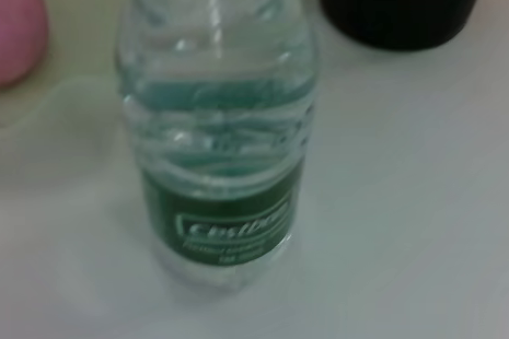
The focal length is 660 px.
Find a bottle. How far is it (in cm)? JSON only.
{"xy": [217, 54], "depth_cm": 17.4}
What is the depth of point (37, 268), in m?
0.284
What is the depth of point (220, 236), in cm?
23.1
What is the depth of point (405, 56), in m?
0.337
